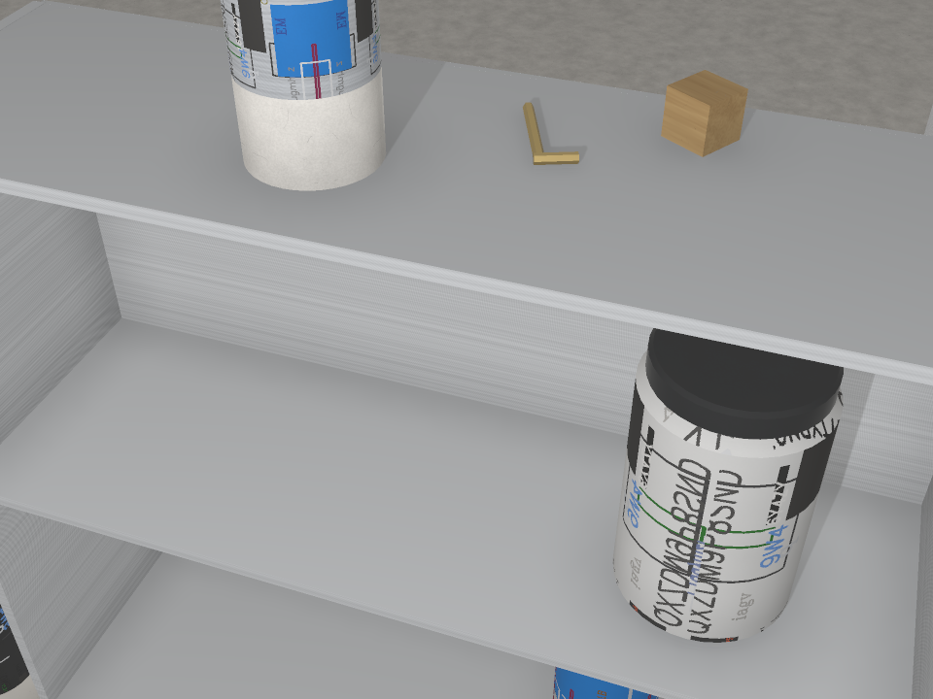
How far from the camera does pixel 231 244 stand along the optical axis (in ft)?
2.17

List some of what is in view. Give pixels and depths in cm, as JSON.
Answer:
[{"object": "jar", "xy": [720, 482], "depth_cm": 46.5}, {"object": "hex key", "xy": [537, 144], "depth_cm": 47.3}]

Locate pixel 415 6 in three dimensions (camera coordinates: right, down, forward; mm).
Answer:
(-203, -1364, 4468)

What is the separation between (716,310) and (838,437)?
24.2cm

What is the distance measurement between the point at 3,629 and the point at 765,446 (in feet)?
2.36

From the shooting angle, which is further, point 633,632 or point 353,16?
point 633,632

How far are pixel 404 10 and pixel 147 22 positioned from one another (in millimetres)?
4032

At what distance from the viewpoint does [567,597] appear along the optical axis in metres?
0.56

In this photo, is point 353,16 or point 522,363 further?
point 522,363

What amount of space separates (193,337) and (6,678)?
433 mm

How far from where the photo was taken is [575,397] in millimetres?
644

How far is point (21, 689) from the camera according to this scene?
3.209ft

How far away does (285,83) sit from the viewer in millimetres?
423

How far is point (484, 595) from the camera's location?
56.0 centimetres

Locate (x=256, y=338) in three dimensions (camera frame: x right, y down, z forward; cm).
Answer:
(-13.1, -0.7, 70.3)

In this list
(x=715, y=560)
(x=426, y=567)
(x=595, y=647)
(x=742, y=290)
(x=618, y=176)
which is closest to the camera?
(x=742, y=290)

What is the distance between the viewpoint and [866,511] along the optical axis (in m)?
0.60

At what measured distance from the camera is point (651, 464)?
19.11 inches
